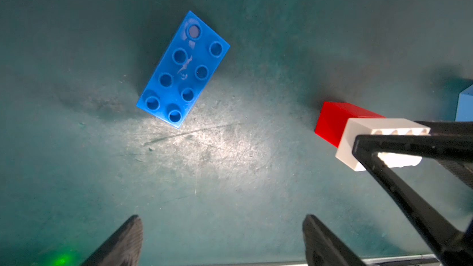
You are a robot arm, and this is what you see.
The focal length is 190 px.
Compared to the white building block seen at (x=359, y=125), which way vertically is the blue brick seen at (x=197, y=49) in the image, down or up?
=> up
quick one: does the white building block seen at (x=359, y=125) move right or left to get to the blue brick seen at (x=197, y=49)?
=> left
